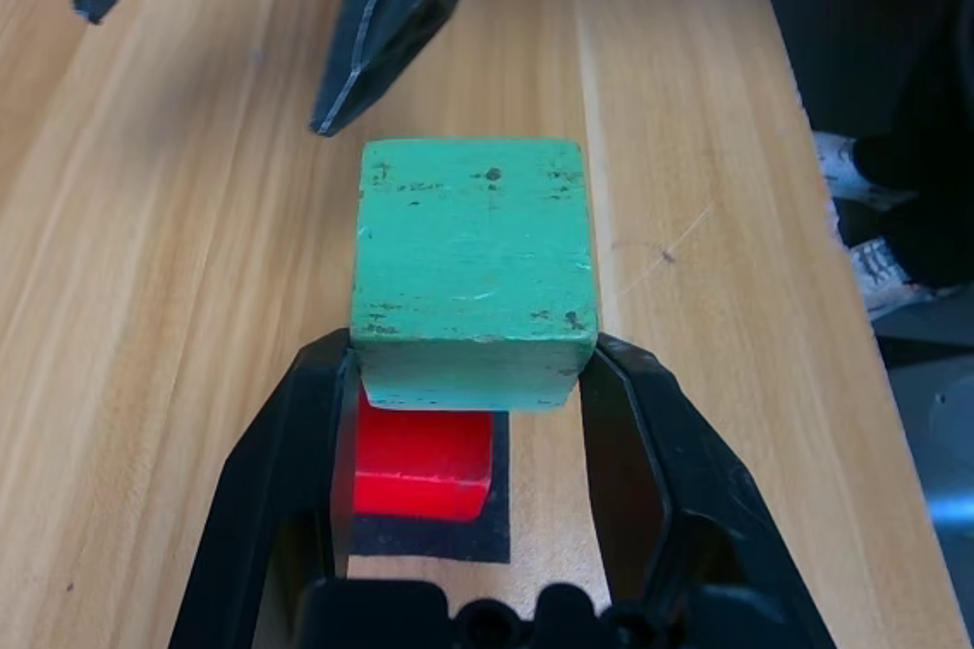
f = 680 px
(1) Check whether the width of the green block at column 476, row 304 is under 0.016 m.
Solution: No.
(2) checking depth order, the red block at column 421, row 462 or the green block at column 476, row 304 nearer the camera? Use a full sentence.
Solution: Comparing the red block at column 421, row 462 with the green block at column 476, row 304, the nearer to the camera is the green block.
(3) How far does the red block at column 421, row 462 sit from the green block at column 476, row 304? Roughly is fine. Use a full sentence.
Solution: The green block at column 476, row 304 and the red block at column 421, row 462 are 7 cm apart.
